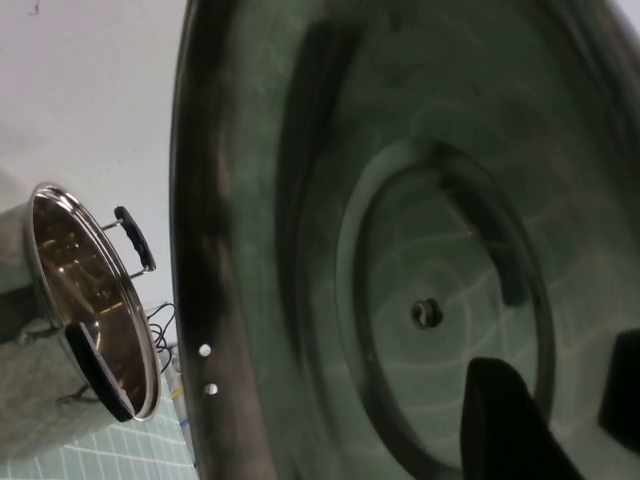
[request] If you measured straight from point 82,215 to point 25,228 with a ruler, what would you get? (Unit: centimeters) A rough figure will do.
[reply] About 16 centimeters, straight-line.
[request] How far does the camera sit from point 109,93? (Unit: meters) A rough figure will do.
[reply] Its depth is about 0.65 meters.
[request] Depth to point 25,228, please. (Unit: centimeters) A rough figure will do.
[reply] I'd estimate 48 centimeters.
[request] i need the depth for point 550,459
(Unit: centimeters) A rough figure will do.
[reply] That's 8 centimeters.
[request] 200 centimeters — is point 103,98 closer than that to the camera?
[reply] yes
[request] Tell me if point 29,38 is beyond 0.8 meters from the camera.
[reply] no
